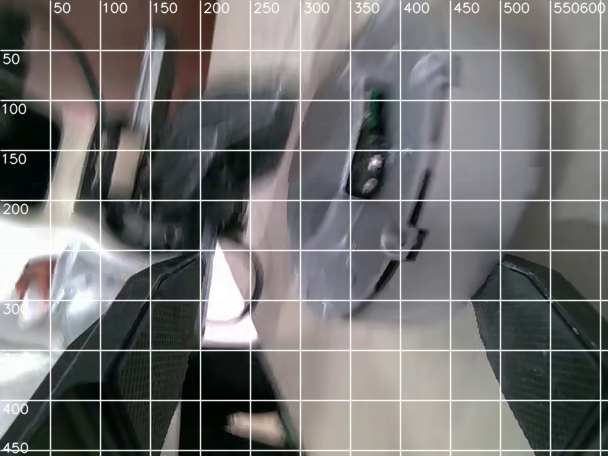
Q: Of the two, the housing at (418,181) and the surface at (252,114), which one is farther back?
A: The surface at (252,114).
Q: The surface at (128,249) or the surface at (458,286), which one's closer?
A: The surface at (458,286).
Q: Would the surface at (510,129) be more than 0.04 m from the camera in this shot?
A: Yes.
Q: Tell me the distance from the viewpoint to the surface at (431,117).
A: 0.073 m.
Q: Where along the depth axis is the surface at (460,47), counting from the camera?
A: 0.073 m.
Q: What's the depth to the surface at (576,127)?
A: 0.083 m.
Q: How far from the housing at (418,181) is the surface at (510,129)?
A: 0.021 m.
